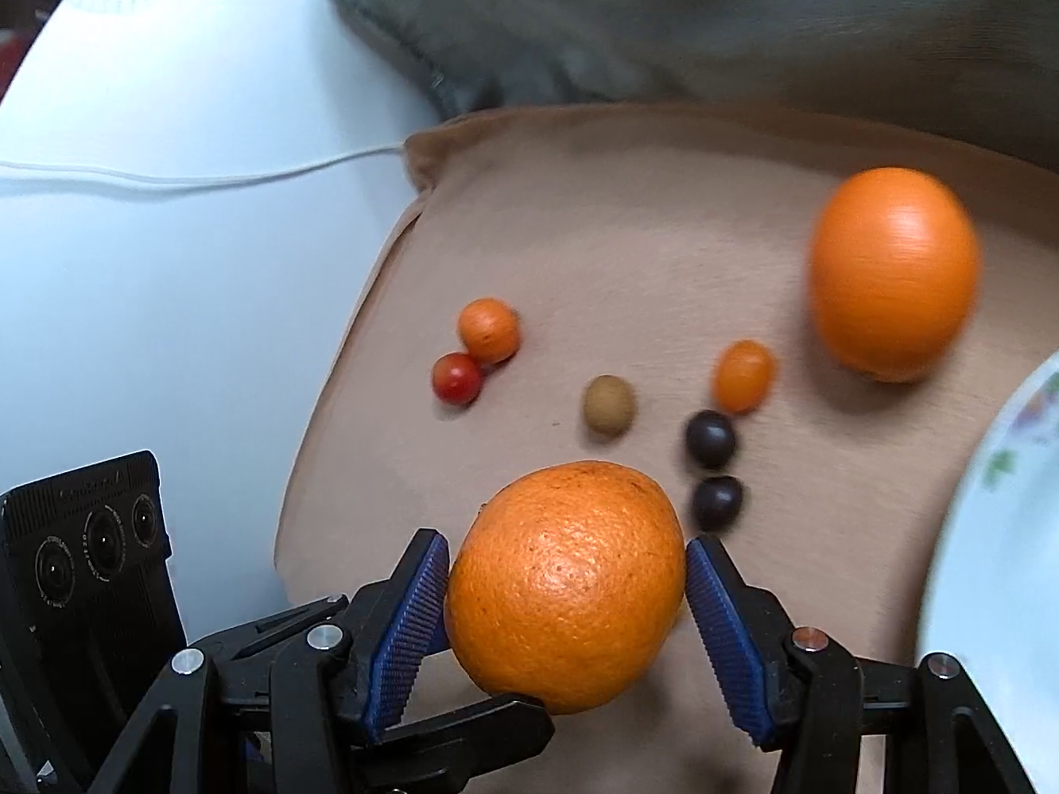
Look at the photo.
**Find the distance between the large orange at pixel [568, 574] and the cherry tomato at pixel [454, 377]. I need it in millimeters. A rough figure will do. Leave out the unit.**
188

**which of the large orange at pixel [568, 574] and the cherry tomato at pixel [454, 377] does the camera see from farther away**
cherry tomato

**Tell me if the cherry tomato at pixel [454, 377] would slide into a 70 mm opening without touching the sides. Answer yes or no.**
yes

